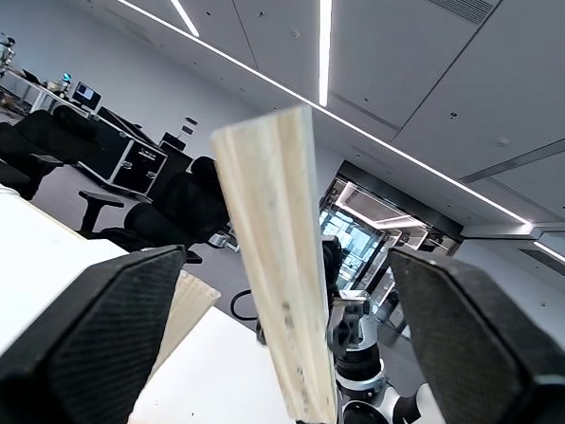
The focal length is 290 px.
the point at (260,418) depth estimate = 44 centimeters
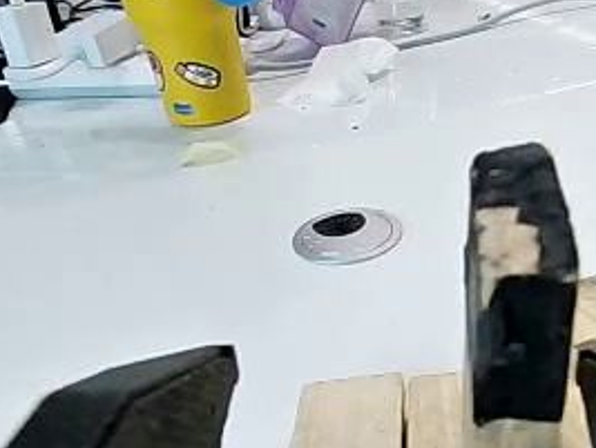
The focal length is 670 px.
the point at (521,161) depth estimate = 9 centimeters
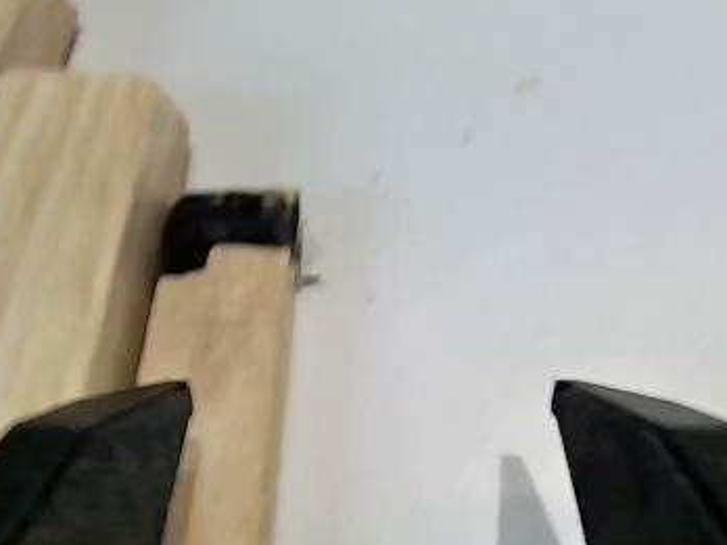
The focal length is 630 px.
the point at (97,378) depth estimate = 11 centimeters
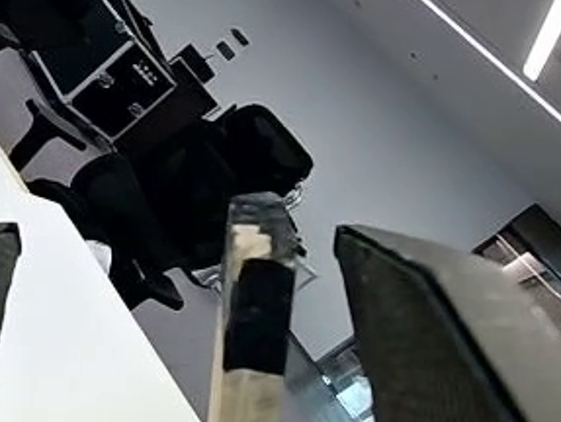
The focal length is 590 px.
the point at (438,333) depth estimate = 7 centimeters
